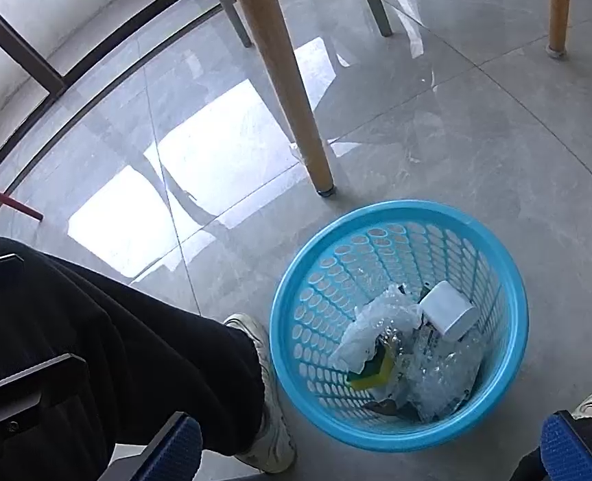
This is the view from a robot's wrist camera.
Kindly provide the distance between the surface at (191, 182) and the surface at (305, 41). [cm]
51 cm
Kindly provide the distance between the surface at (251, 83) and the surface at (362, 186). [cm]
52 cm
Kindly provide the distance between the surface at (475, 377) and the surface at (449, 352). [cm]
5 cm
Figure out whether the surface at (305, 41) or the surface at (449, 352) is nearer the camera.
the surface at (449, 352)
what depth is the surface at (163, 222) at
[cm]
99 cm
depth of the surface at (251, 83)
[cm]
111 cm
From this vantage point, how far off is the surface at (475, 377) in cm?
52 cm
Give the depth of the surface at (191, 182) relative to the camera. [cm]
101 cm
